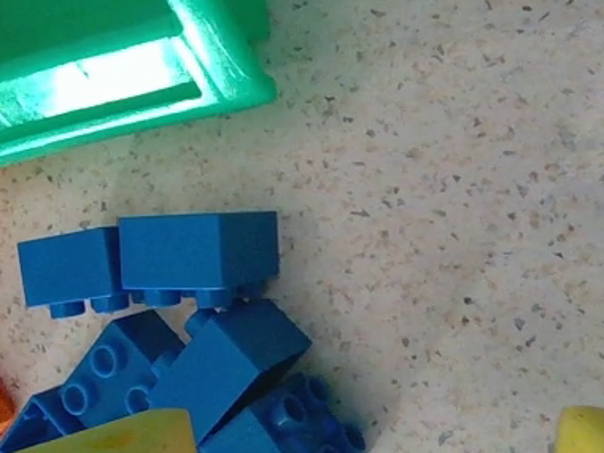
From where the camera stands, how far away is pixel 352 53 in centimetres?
17.4

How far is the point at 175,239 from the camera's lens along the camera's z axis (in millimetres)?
163

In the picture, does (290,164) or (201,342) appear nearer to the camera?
(201,342)

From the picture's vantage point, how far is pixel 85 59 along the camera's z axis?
155mm

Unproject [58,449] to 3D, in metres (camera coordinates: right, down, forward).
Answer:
(-0.030, 0.027, 0.080)

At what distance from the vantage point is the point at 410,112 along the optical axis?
0.552 feet

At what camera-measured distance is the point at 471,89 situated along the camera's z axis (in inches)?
6.34

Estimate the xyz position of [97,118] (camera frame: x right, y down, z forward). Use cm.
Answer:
(-5.3, -2.8, 16.8)

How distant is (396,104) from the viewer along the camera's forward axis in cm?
17.0

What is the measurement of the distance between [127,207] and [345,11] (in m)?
0.094

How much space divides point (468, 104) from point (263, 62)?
0.063 m

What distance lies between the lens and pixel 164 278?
0.541ft

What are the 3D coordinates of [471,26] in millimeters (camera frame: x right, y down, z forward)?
(45, -53, 160)

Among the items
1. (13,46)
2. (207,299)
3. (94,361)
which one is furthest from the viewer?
(13,46)

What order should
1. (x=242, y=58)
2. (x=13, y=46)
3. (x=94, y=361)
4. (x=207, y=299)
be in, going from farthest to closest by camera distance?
(x=13, y=46), (x=94, y=361), (x=207, y=299), (x=242, y=58)

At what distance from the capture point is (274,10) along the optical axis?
18.3 centimetres

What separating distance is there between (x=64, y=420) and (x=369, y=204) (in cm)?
11.1

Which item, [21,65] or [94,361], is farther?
[94,361]

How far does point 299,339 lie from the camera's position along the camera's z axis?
0.590 ft

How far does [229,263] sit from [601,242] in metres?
0.094

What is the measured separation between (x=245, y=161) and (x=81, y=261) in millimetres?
53

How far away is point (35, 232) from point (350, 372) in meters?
0.121

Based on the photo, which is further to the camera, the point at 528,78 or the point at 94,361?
the point at 94,361
